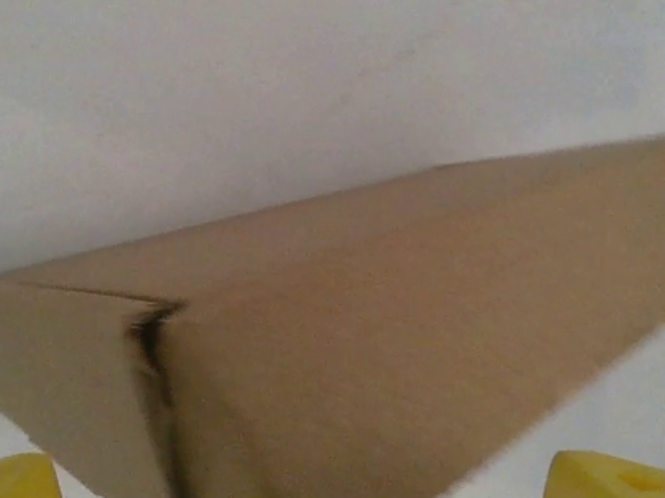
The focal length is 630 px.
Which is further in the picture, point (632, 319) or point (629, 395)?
point (629, 395)

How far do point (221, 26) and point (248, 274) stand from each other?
8.42 inches

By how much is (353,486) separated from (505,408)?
0.04 metres

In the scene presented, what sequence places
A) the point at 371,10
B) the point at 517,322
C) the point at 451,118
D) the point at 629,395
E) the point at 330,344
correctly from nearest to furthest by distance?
1. the point at 330,344
2. the point at 517,322
3. the point at 371,10
4. the point at 451,118
5. the point at 629,395

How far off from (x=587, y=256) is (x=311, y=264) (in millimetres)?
88

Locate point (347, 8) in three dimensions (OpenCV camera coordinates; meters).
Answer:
(0.008, -0.134, 0.350)

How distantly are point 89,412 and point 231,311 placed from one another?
0.189ft

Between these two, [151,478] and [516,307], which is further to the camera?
[516,307]

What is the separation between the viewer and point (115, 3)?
262 mm

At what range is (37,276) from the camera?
0.615 ft

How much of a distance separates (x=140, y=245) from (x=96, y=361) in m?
0.12

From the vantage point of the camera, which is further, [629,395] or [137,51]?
[629,395]

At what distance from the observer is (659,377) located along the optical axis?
62.4 centimetres

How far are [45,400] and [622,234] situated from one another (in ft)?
0.57

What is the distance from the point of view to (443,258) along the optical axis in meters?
0.14

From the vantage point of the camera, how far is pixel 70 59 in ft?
0.82

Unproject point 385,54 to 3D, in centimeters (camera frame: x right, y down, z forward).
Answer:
(3.1, -11.4, 37.1)

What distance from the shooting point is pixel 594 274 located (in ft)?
0.56

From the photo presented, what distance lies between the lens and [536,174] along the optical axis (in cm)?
21.1

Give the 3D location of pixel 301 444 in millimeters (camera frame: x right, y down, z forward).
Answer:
(-5, 32, 101)

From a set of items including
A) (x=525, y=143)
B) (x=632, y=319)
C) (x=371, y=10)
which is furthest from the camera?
(x=525, y=143)

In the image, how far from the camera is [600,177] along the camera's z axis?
20.0cm

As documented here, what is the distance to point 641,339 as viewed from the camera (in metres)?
0.17
